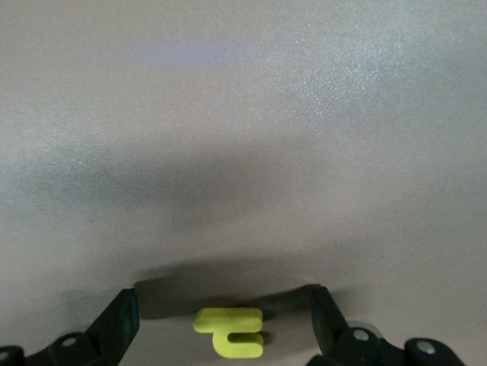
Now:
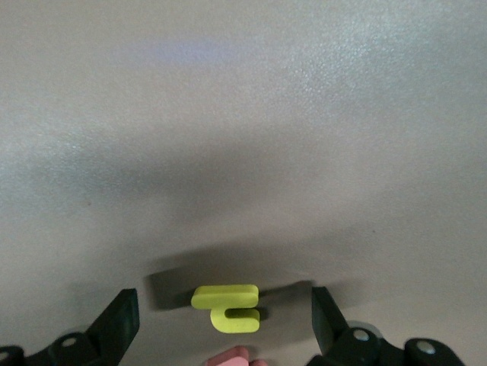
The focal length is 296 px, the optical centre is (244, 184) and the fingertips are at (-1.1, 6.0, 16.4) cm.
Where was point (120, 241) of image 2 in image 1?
[115, 249]
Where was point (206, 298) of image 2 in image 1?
[208, 321]
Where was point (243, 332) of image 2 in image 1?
[246, 358]
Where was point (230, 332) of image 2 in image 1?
[233, 356]
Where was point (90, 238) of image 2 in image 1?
[86, 246]
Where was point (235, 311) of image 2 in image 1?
[238, 335]
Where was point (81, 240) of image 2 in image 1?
[76, 249]
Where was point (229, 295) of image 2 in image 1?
[232, 319]
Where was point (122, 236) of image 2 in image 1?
[117, 245]
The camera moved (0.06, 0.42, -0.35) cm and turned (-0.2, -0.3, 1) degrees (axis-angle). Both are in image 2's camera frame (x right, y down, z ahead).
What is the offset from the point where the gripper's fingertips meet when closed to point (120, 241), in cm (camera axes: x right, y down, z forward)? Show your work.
Match in image 1: (115, 249)
Lens distortion: small
Without the rotation = (115, 249) rotated by (0.2, 0.3, -1) degrees = (118, 250)
Shift in y = 250 - 241 = 9 px, too small to triangulate
Depth by eye ≈ 14.9 cm
Right of the camera = (x - centre x) · depth / focal length = (120 - 244) · 14.9 / 296 = -6.2 cm
Down from the camera = (y - centre y) · depth / focal length = (241 - 184) · 14.9 / 296 = 2.9 cm
From the fingertips = (right, down, depth) - fingertips = (-6.2, 2.9, 14.9) - (-1.1, 6.0, 16.4) = (-5.1, -3.1, -1.5) cm
Would the fingertips close on that exact spot? no
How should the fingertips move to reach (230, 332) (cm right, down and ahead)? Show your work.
Match in image 1: (233, 356)
Lens distortion: too large to triangulate
Depth by eye ≈ 15.1 cm
Right of the camera = (x - centre x) · depth / focal length = (230 - 244) · 15.1 / 296 = -0.7 cm
Down from the camera = (y - centre y) · depth / focal length = (332 - 184) · 15.1 / 296 = 7.5 cm
From the fingertips = (right, down, depth) - fingertips = (-0.7, 7.5, 15.1) - (-1.1, 6.0, 16.4) = (0.4, 1.5, -1.3) cm
Would the fingertips close on that exact spot? maybe
